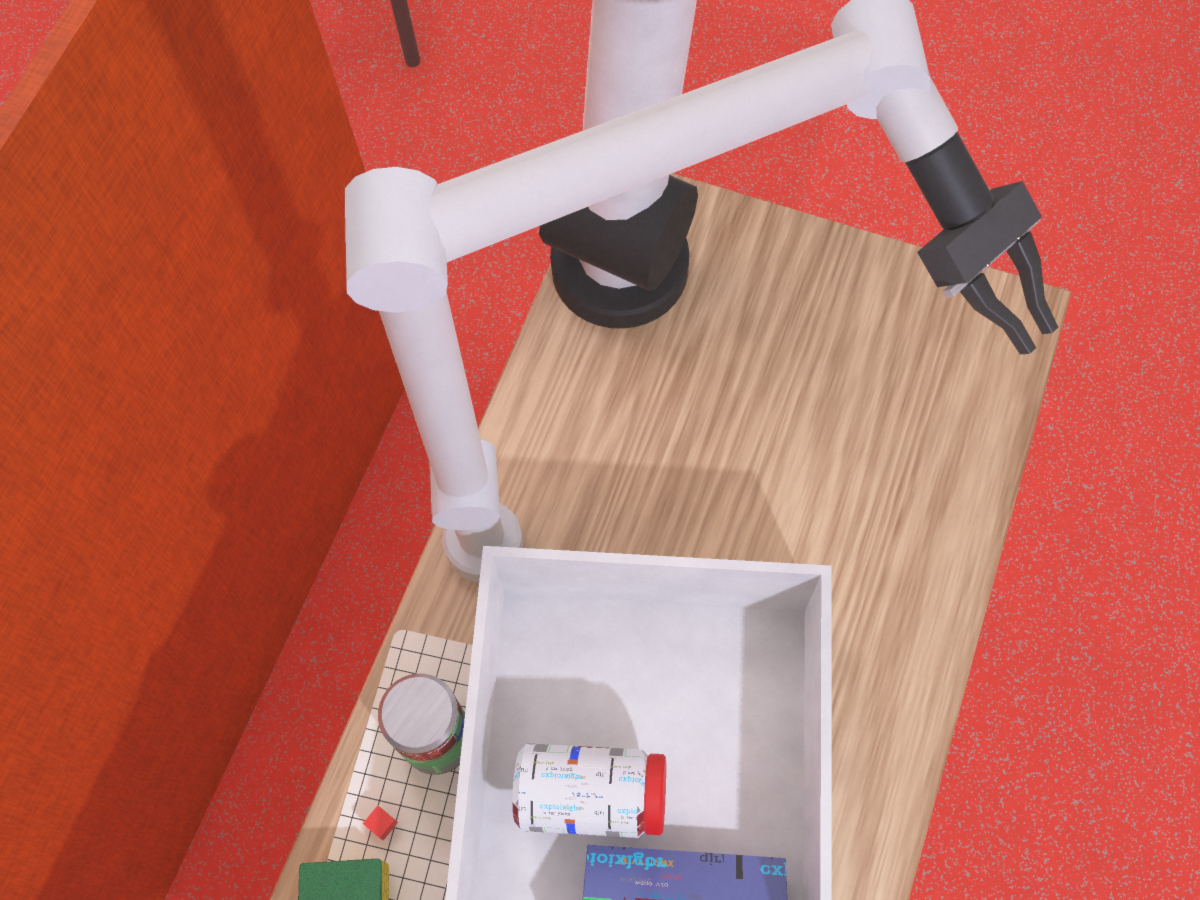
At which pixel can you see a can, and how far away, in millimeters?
[423,723], 1070 millimeters

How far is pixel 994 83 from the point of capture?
2320 millimetres

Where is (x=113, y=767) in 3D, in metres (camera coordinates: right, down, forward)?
(-0.571, 0.373, 1.531)

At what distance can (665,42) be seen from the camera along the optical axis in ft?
3.45

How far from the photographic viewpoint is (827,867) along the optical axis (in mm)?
1022

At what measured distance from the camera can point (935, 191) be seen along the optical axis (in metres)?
0.90

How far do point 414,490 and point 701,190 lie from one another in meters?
0.83

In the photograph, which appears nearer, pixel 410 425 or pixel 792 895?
pixel 792 895

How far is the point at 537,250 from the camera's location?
7.255 feet

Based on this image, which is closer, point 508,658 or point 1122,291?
point 508,658

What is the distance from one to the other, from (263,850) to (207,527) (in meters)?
0.55

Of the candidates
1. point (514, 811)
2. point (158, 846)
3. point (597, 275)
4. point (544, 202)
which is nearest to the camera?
point (544, 202)

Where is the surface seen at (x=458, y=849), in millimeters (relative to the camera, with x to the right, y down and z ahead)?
(-112, 317, 1034)

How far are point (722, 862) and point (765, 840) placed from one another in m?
0.06

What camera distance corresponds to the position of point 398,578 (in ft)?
6.54

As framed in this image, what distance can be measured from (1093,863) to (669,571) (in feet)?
3.40

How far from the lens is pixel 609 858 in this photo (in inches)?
43.47

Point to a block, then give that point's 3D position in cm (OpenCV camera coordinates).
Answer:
[380, 823], at (-19.2, 32.6, 114.0)

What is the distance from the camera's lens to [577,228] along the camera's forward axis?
123.8 centimetres
